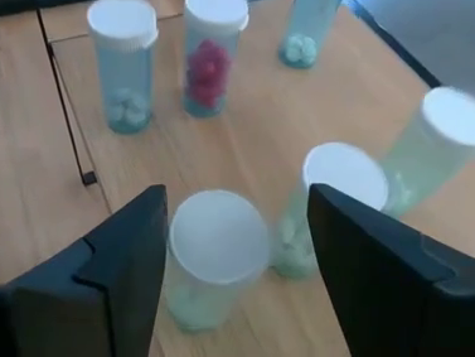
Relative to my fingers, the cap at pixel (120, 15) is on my left.
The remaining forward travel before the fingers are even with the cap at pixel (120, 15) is 6.7 cm.
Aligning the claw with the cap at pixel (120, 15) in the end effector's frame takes 4.4 cm to the left and 4.2 cm up.
